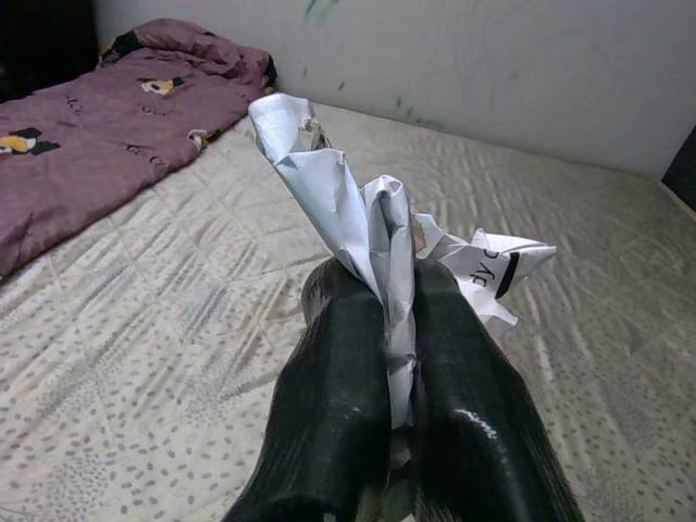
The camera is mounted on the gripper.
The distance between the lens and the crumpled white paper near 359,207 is 8.0 cm.
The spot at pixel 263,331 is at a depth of 58.1 cm.
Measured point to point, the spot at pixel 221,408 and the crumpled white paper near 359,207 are 45.8 cm apart.
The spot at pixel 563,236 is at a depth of 94.0 cm.
